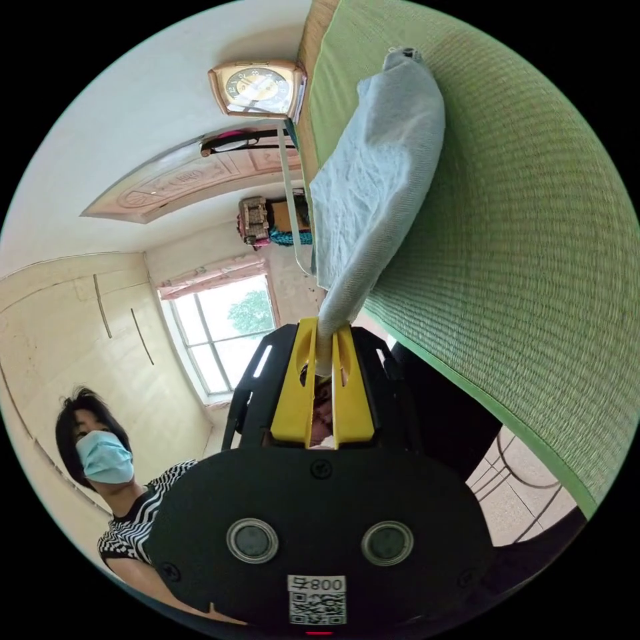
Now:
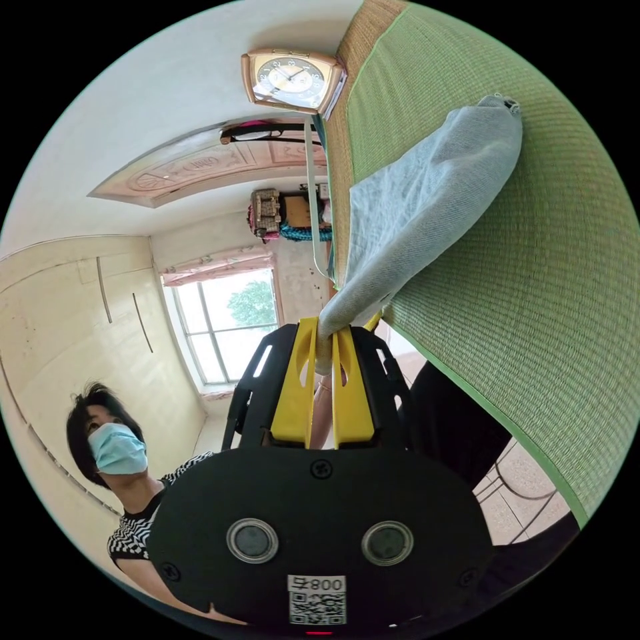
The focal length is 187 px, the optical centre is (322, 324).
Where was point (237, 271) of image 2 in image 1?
[232, 279]
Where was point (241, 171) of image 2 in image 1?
[226, 181]
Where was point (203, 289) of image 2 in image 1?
[199, 300]
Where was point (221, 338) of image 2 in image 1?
[221, 348]
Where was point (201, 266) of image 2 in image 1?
[195, 277]
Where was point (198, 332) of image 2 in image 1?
[198, 343]
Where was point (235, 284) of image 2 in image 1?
[232, 294]
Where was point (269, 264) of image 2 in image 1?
[262, 270]
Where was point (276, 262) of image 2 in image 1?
[269, 268]
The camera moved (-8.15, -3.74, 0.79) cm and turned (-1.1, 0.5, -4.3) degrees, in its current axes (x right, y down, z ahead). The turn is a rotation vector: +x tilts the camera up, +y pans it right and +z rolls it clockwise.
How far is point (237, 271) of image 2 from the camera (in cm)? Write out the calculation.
Same point in image 1: (232, 279)
Lens distortion: too large to triangulate
Depth by eye: about 330.2 cm
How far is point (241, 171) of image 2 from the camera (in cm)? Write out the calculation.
Same point in image 1: (226, 181)
Lens distortion: too large to triangulate
Depth by eye: about 165.5 cm
